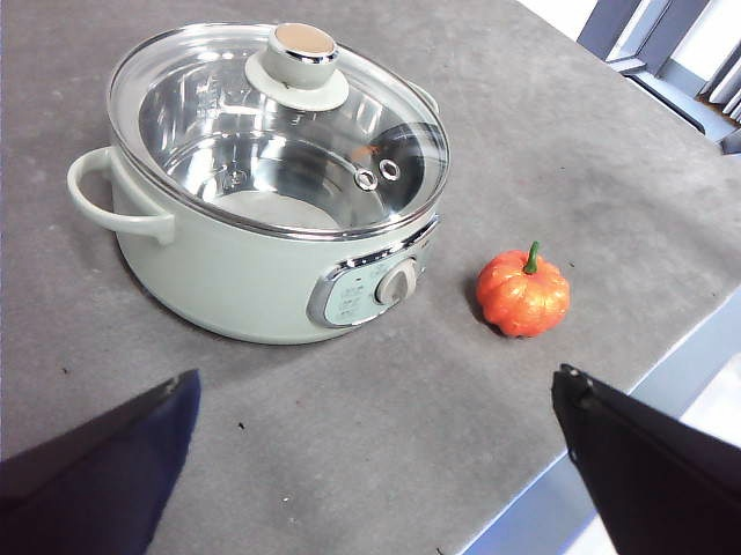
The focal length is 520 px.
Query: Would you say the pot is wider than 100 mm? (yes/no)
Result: yes
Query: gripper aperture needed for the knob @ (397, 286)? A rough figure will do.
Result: 35 mm
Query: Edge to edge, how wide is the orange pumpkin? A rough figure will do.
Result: 79 mm
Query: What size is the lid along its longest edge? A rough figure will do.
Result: 243 mm
